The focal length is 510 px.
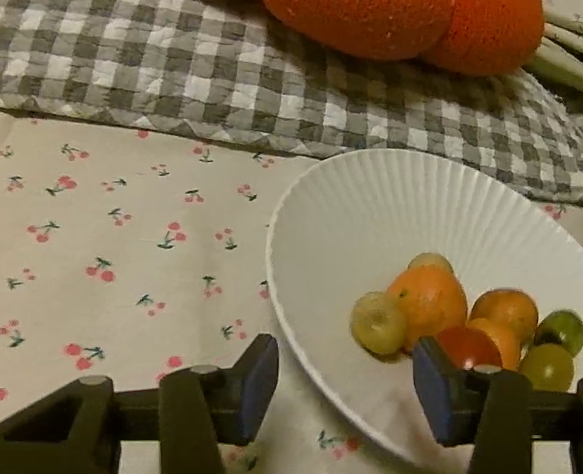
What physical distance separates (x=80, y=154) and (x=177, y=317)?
13.0 centimetres

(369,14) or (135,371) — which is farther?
(369,14)

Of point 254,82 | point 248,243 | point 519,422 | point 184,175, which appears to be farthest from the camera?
point 254,82

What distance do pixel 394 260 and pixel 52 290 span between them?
178 mm

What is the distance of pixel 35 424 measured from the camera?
0.267 ft

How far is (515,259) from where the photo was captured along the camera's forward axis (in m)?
0.292

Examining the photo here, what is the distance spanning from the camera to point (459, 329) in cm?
20.4

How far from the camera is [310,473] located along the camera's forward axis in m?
0.190

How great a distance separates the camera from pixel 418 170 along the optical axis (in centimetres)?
30.4

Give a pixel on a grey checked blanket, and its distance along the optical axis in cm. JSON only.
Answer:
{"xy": [46, 28], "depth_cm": 28.4}

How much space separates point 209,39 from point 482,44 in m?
0.192

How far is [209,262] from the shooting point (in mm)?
252

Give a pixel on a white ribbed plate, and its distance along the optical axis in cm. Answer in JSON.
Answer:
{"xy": [455, 212], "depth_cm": 30.2}

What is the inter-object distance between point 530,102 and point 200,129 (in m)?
0.301

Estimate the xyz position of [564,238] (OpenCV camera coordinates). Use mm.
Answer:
(174, 1, 292)

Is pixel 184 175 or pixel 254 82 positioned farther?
pixel 254 82

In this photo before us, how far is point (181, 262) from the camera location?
24.5 cm

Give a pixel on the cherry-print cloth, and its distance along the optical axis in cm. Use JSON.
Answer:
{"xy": [11, 246], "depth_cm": 22.7}

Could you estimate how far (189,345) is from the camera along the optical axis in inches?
8.45

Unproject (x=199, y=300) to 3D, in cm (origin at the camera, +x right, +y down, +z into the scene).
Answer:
(-4.3, 2.9, 23.3)

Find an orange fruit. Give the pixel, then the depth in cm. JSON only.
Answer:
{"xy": [428, 298], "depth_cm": 22.3}
